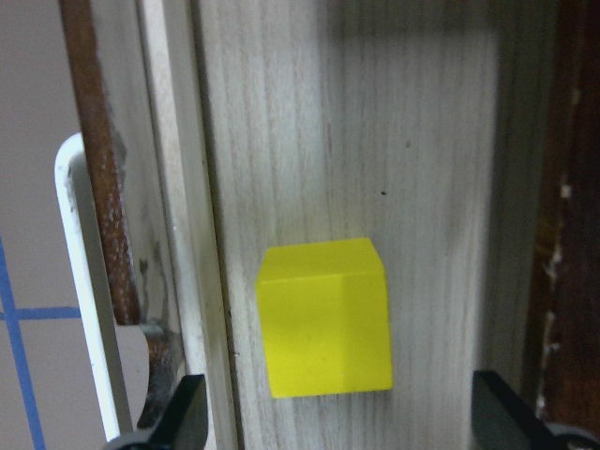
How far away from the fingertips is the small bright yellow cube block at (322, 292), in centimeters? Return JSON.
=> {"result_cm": 3.3}
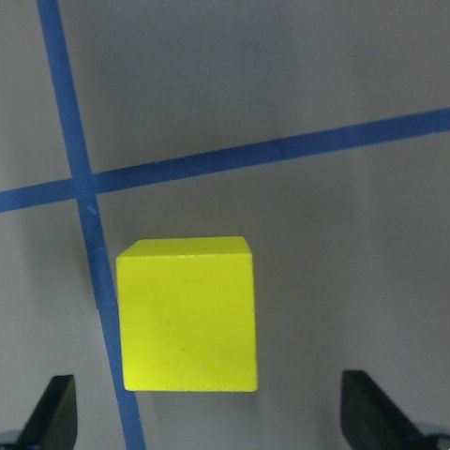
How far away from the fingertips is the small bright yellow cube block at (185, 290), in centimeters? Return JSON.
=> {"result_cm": 3.6}
